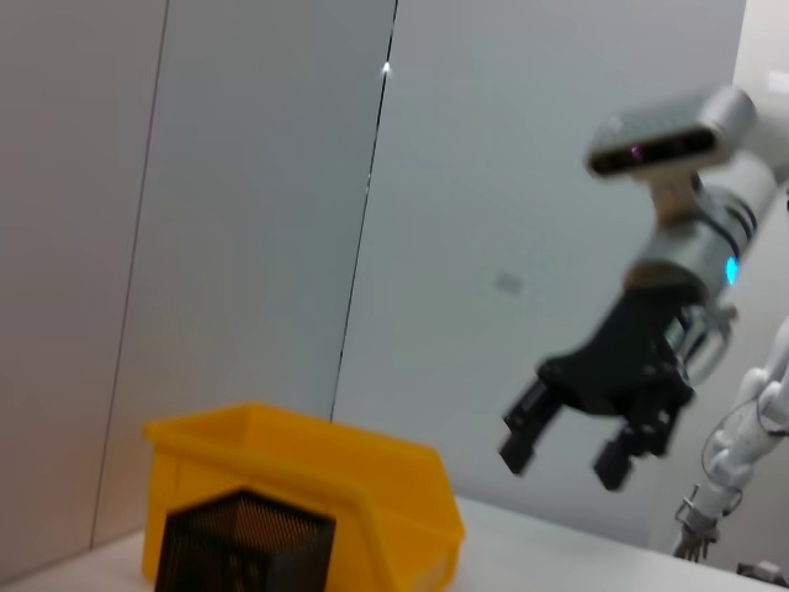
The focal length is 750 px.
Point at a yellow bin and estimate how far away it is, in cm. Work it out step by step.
Position in the image: (385, 487)
Opposite edges: (150, 487), (456, 509)
Size in pixels = √((456 - 150)² + (509 - 487)²) = 307 px
True size ≈ 23.4 cm
Distance = focal length · true size / size in pixels = 750 · 23.4 / 307 = 57.2 cm
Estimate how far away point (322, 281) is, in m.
0.894
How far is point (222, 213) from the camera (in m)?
0.686
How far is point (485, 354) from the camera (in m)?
0.916
